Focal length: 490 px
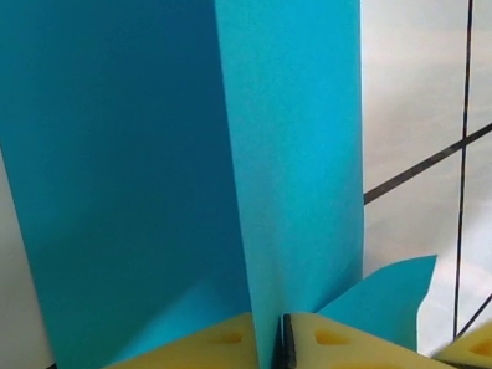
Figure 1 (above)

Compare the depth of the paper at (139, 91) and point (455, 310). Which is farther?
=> Point (455, 310)
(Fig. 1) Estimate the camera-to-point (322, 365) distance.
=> About 7.0 cm
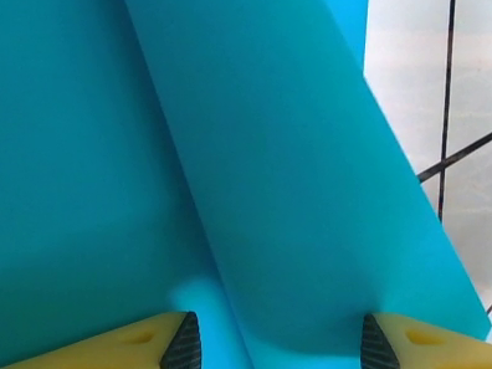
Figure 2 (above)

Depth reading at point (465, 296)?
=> About 10.1 cm
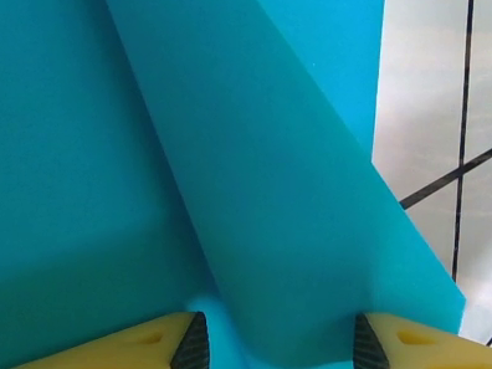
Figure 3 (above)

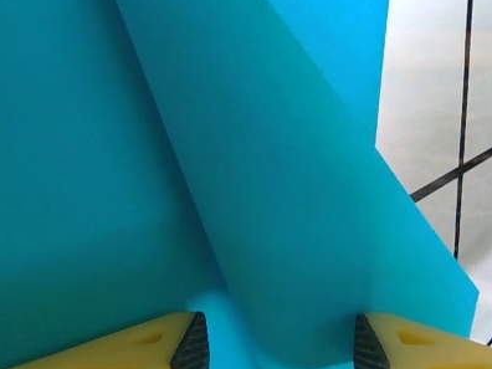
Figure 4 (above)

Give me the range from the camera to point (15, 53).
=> About 6.7 cm
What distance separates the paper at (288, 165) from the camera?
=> About 7.8 cm
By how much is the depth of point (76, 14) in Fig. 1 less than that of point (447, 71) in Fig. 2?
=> 8.8 cm
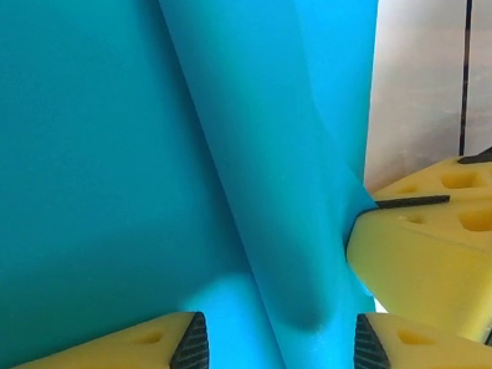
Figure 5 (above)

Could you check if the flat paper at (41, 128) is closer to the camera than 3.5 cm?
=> No
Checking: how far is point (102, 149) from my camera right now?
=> About 7.8 cm
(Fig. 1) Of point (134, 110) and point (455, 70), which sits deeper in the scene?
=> Point (455, 70)
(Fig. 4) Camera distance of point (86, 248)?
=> About 8.0 cm
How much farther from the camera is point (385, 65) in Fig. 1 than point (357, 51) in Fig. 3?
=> 3.3 cm
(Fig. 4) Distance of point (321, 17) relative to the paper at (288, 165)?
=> About 4.3 cm
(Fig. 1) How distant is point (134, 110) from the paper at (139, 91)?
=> About 0.3 cm
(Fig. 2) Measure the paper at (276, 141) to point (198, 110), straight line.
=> About 1.3 cm
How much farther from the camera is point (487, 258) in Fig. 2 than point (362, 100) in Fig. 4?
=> 11.8 cm
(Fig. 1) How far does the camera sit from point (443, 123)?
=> About 18.4 cm
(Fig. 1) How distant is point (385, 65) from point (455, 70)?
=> About 5.3 cm
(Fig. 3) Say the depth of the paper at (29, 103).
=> About 6.9 cm
